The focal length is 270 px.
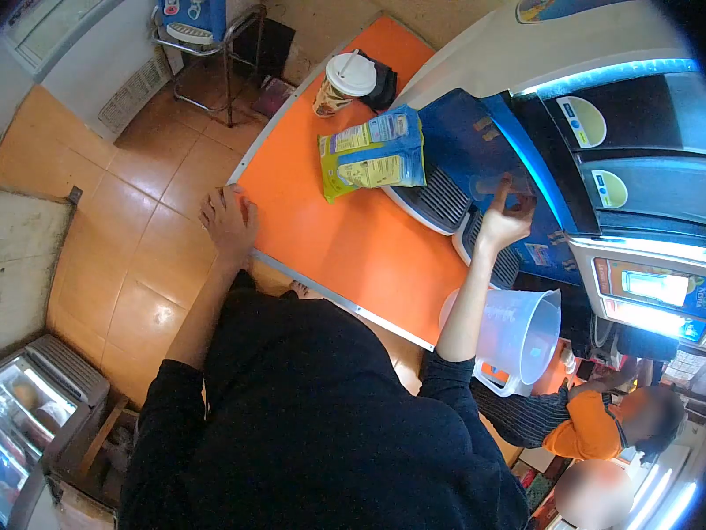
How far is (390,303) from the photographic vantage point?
614 mm

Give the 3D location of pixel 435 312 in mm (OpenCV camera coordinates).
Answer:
(212, 119, 664)

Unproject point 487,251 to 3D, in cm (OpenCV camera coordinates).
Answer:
(20.9, -2.2, 38.6)

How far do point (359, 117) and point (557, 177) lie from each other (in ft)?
1.416

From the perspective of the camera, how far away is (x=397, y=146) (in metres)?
0.412

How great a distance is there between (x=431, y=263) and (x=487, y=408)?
33.24 inches

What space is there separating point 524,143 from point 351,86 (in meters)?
0.277

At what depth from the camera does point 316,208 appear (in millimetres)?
536

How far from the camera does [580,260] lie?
0.331m

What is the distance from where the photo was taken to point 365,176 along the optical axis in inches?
17.61

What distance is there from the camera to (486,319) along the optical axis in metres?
0.536

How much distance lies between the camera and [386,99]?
1.853ft

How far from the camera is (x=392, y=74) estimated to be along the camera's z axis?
1.828ft

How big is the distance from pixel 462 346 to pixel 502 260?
36.8 cm

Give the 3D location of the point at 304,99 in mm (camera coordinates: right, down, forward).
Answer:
(-97, -355, 496)

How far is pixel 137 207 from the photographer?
3.225 feet

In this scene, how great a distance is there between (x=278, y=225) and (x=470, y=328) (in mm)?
398

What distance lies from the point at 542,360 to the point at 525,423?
2.031 ft
